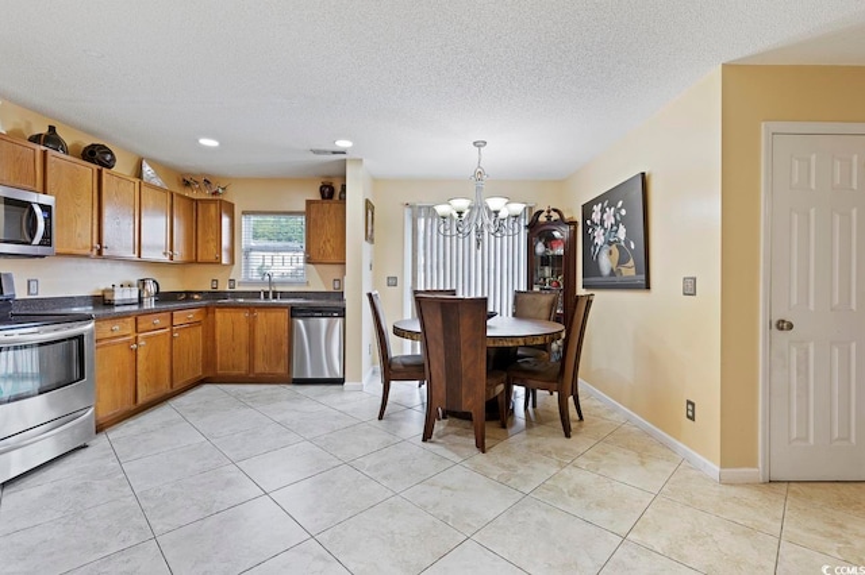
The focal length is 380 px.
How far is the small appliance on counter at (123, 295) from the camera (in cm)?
370.1
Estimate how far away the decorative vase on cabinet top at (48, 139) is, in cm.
290.9
